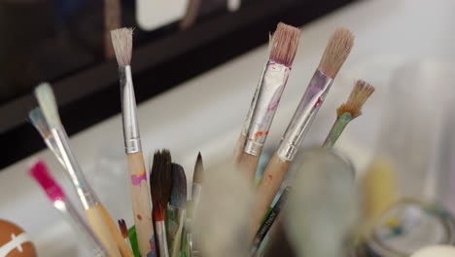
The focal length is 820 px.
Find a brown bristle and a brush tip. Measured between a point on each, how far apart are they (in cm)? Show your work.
Brown bristle: at (160, 178), depth ~ 34.1 cm
Brush tip: at (336, 52), depth ~ 34.1 cm
Difference in the image plane ~ 9.0 cm
Depth difference = 34.1 - 34.1 = 0.0 cm
Straight-line distance = sqrt(difference in the image plane**2 + depth difference**2) = sqrt(9.0**2 + 0.0**2) = 9.0 cm
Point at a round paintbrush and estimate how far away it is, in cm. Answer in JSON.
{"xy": [300, 122], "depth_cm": 35.6}
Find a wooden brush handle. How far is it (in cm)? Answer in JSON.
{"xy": [267, 191], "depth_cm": 35.7}
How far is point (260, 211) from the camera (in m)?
0.357
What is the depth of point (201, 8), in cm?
47.0
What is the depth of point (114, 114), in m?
0.451
